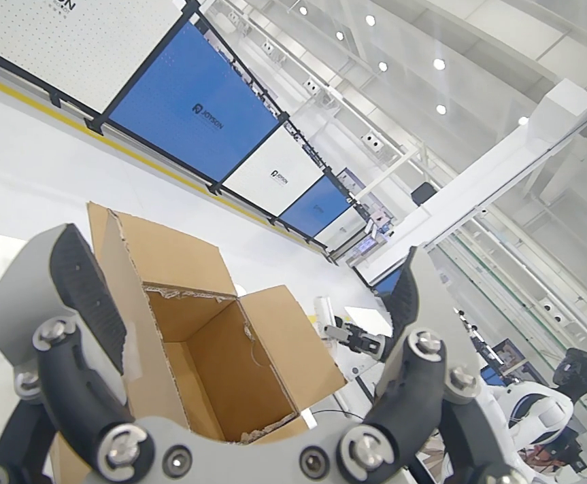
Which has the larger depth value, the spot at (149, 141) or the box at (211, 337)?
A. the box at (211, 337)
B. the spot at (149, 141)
B
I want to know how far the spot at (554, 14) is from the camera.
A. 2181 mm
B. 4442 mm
B
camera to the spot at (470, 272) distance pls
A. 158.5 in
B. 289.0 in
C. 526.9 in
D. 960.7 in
B
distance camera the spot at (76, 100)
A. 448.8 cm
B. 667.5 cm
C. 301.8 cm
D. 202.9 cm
D
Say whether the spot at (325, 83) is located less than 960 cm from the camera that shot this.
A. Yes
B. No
A
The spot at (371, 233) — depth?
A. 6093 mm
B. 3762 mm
A
